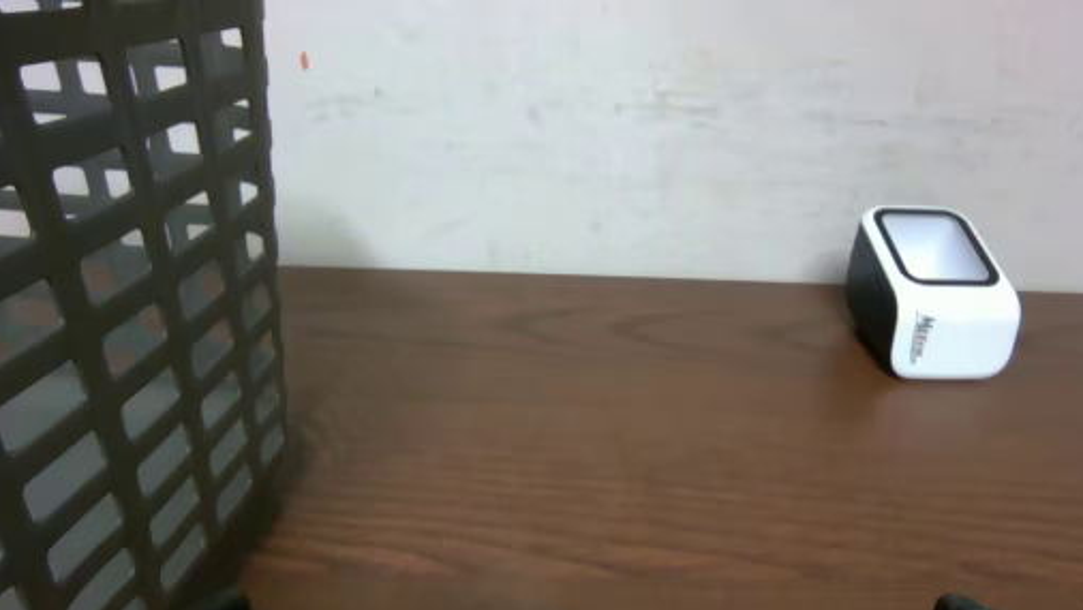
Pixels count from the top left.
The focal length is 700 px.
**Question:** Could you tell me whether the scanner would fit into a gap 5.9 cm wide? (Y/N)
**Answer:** N

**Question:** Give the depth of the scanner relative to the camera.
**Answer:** That's 44.4 cm.

